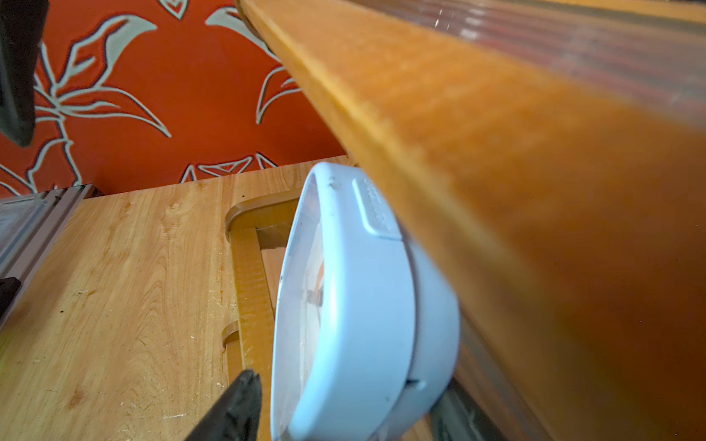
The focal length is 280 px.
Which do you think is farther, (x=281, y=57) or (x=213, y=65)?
(x=213, y=65)

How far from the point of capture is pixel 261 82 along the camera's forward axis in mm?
520

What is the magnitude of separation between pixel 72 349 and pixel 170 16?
1.457 ft

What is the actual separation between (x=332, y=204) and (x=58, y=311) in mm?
460

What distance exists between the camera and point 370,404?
6.5cm

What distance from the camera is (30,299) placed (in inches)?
13.66

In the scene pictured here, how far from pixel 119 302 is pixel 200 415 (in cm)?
18.9

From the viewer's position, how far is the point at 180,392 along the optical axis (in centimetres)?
27.6

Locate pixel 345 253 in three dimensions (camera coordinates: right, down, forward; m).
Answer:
(-0.002, 0.007, 0.065)

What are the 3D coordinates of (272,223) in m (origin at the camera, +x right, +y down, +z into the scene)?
(-0.062, 0.002, 0.213)

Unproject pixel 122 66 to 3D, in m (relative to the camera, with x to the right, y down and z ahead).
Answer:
(-0.372, -0.231, 0.442)

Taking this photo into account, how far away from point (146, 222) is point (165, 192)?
0.077 meters

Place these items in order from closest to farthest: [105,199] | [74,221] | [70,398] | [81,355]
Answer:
[70,398], [81,355], [74,221], [105,199]

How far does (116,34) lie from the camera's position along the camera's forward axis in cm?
41.8

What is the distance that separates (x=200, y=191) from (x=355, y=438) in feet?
1.760

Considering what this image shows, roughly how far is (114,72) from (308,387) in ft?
1.944

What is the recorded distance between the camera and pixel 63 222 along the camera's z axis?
451 millimetres

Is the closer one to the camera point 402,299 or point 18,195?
point 402,299

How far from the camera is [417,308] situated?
0.068 m

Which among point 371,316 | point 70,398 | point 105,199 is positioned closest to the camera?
point 371,316

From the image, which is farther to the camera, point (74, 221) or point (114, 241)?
point (74, 221)

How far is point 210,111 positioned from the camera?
520mm

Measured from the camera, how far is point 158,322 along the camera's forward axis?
1.079 ft
